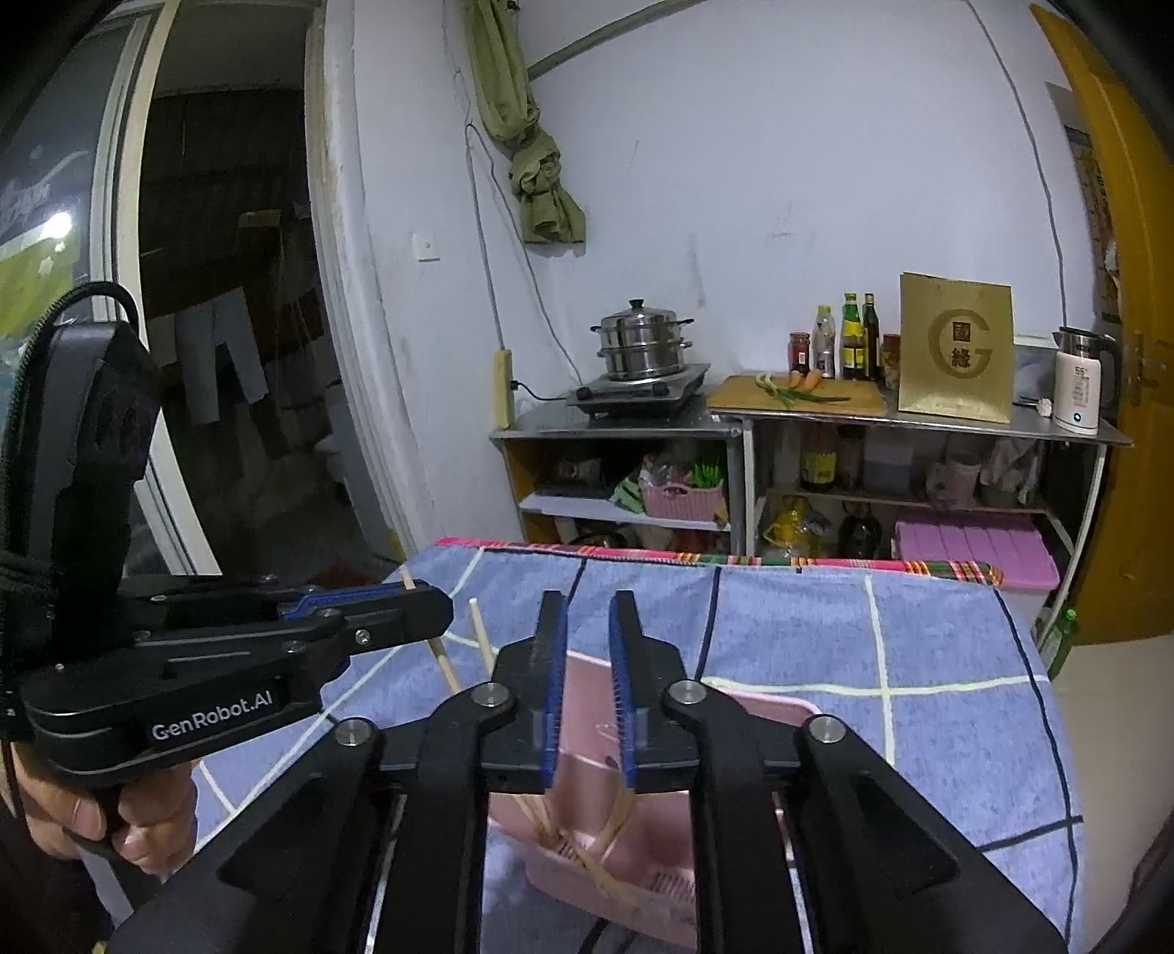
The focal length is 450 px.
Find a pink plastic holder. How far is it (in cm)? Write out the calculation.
Pixel: (674, 501)
Opposite edges: (642, 500), (722, 501)
Apparent size = √((722 − 642)² + (501 − 500)²) = 80 px
Actual size ≈ 21.9 cm
Depth = focal length × actual size ÷ apparent size = 450 × 21.9 ÷ 80 = 123.2 cm
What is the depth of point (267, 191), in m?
1.850
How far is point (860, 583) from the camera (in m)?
0.400
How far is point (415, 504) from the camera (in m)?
1.204
